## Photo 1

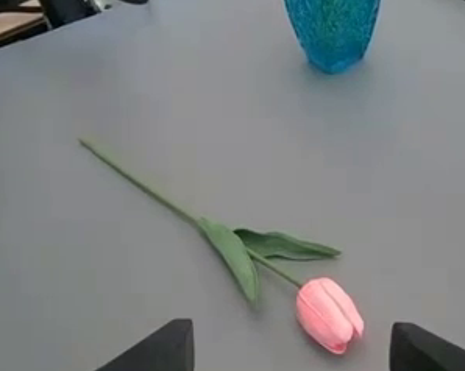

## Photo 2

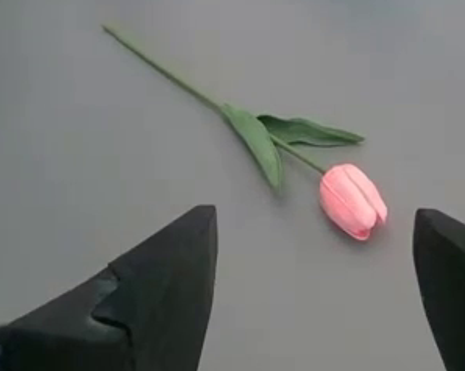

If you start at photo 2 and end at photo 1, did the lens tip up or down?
Up
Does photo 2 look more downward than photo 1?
Yes
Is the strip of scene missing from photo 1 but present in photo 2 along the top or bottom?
Bottom
